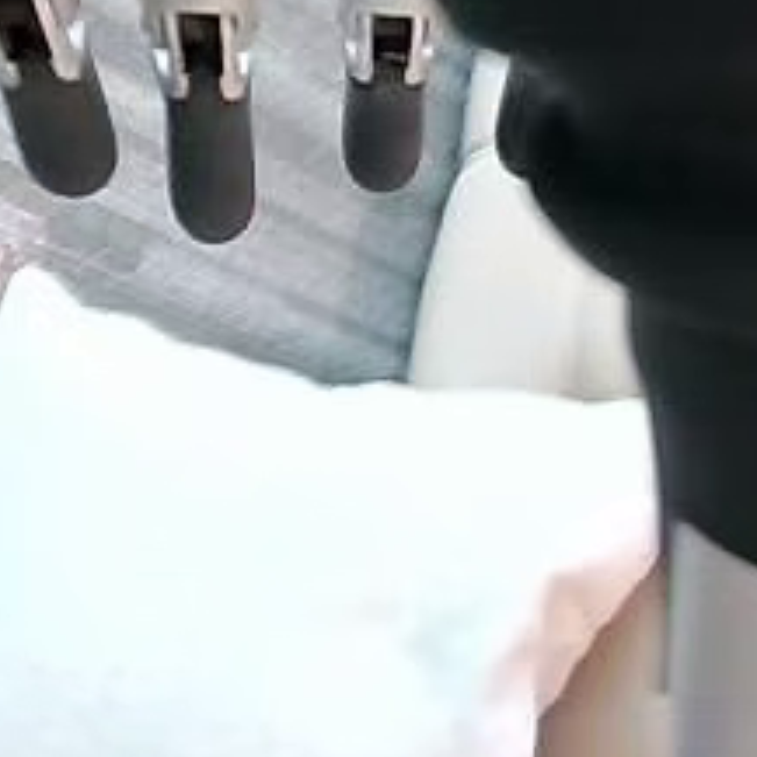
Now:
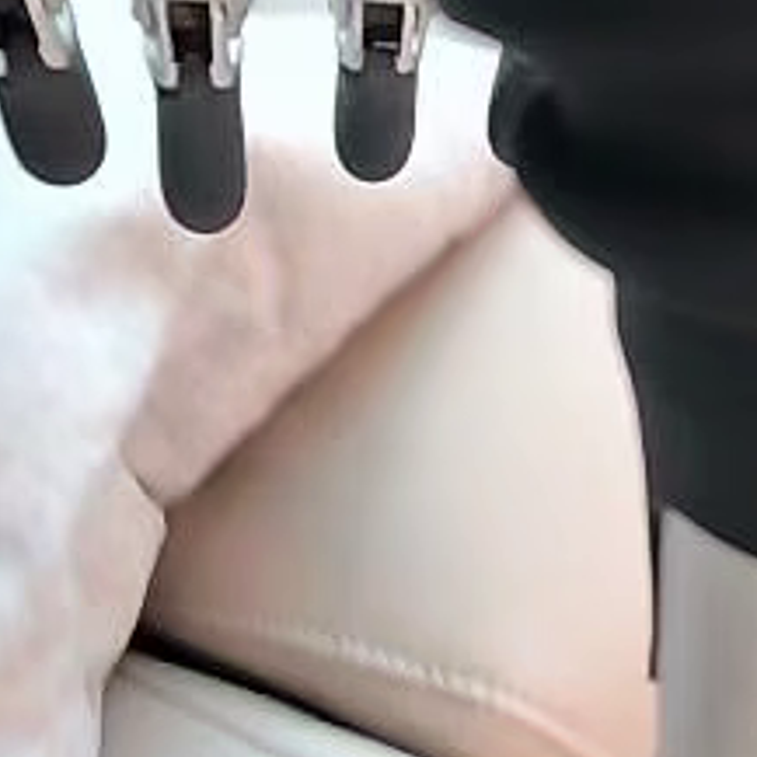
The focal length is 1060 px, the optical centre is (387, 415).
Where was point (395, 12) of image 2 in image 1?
on the gripper
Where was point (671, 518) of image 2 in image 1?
on the gripper
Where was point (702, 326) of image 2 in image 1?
on the gripper
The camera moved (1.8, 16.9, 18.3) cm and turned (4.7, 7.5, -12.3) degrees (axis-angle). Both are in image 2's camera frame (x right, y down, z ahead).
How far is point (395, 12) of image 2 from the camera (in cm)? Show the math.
In image 1: it moves with the camera, so can't triangulate
Depth ≈ 15.6 cm
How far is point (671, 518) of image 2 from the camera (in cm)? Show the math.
In image 1: it moves with the camera, so can't triangulate
Depth ≈ 7.3 cm
